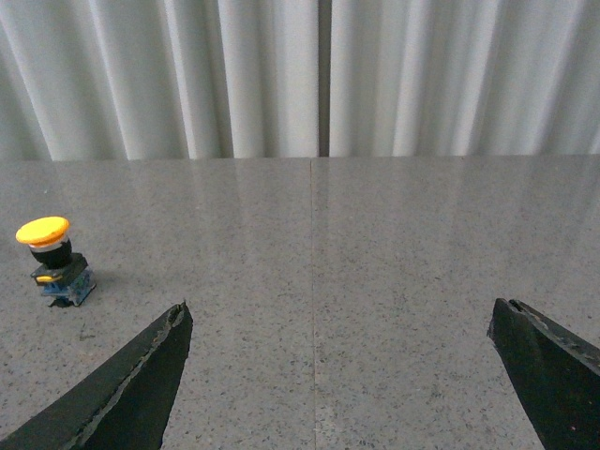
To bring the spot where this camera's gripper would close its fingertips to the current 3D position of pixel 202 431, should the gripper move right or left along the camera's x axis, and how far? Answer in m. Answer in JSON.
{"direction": "left", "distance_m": 0.070}

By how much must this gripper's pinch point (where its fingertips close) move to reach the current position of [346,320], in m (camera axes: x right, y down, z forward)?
(0.031, 0.055, 0.218)

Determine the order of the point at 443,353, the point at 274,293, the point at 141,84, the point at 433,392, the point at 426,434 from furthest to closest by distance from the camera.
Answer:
1. the point at 141,84
2. the point at 274,293
3. the point at 443,353
4. the point at 433,392
5. the point at 426,434

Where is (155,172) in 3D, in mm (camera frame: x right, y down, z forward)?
(-237, -92, 606)

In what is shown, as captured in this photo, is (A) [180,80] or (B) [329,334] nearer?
(B) [329,334]

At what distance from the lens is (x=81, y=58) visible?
2.015 ft

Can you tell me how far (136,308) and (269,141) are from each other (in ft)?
1.43

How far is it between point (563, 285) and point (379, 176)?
0.30 m

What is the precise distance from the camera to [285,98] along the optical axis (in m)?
0.65

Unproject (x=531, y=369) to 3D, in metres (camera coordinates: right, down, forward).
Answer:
(0.053, 0.032, 0.085)

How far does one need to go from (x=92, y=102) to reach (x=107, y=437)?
724 millimetres

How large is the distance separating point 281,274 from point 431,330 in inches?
5.85

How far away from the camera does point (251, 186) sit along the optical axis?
1.842 ft

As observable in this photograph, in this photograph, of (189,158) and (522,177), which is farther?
(189,158)

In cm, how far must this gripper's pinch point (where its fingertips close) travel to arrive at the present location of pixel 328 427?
17.3

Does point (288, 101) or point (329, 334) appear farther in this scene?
point (288, 101)

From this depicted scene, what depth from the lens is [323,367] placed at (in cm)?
27.6

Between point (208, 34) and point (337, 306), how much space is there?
19.83 inches

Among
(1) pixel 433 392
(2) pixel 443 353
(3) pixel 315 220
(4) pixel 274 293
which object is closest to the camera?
(1) pixel 433 392

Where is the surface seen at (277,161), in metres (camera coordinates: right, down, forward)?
(-0.039, -0.117, 0.646)

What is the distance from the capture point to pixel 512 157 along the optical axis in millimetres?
659

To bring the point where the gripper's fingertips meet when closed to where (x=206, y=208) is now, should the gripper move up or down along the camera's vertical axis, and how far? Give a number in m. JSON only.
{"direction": "up", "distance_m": 0.050}

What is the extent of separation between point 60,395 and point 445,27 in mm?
680

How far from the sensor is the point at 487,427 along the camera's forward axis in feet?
0.77

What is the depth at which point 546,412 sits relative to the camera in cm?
8.2

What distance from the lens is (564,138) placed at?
686 mm

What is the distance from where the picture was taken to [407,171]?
610mm
